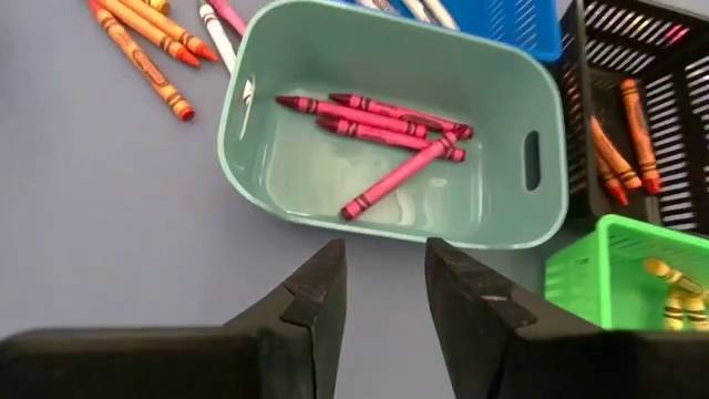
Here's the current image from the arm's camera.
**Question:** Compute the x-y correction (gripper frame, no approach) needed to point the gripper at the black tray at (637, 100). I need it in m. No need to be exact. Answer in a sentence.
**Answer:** It's 0.20 meters right and 0.03 meters up in the gripper's frame.

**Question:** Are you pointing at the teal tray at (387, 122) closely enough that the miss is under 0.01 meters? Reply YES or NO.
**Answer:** NO.

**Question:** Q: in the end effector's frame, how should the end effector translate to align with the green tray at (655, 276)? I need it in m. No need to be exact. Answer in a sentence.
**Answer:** Move 0.17 meters right and 0.06 meters down to align with the green tray at (655, 276).

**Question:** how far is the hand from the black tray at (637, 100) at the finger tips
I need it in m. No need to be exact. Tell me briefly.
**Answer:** About 0.27 meters straight-line.

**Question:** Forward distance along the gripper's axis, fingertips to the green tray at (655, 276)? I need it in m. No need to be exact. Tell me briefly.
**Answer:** I'd say 0.09 meters.

